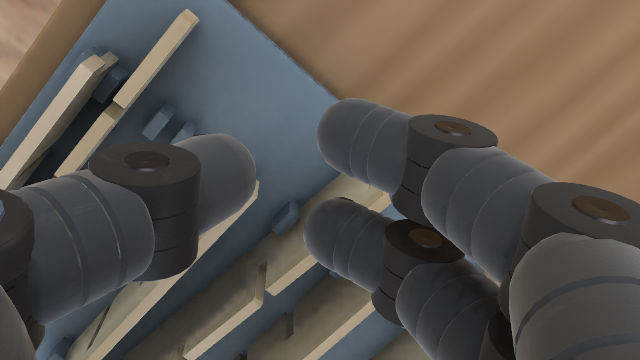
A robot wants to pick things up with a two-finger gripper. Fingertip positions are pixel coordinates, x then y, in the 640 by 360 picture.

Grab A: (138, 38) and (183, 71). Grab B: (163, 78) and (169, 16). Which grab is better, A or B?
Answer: A

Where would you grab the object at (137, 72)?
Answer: [[139, 26], [192, 69]]

